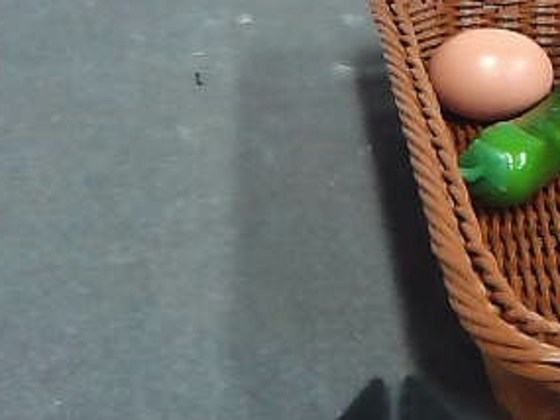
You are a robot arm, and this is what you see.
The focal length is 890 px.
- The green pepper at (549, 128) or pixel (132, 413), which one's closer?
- Pixel (132, 413) is the nearer one.
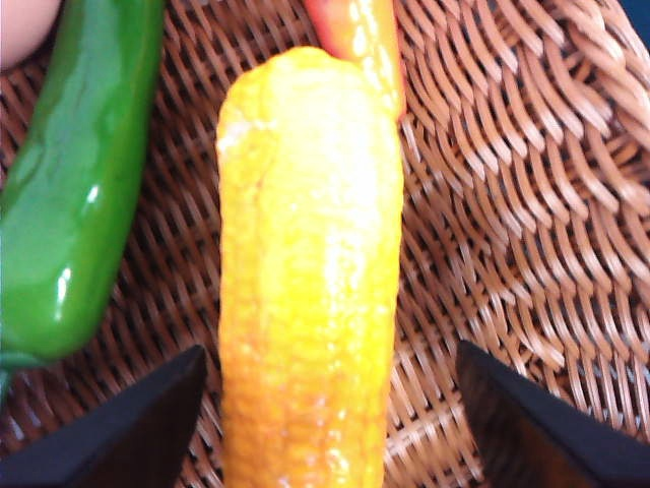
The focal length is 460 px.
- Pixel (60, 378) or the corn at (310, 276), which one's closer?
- The corn at (310, 276) is the nearer one.
